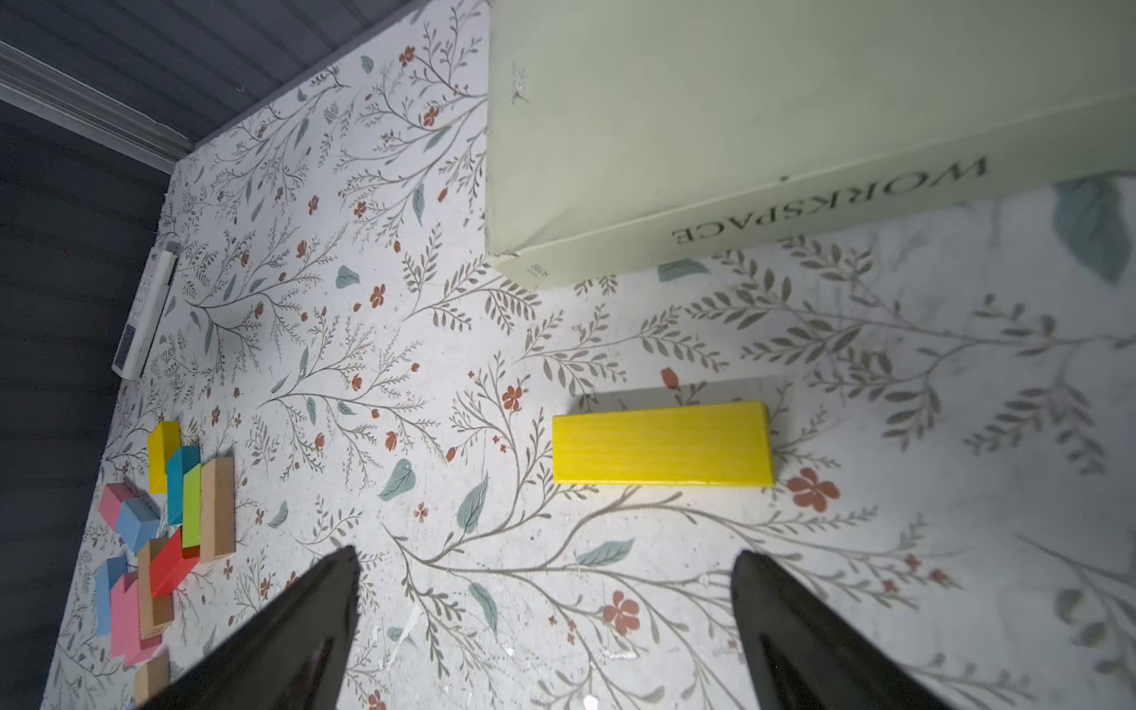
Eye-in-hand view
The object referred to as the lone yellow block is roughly 8.8 cm long.
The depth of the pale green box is 15.5 cm.
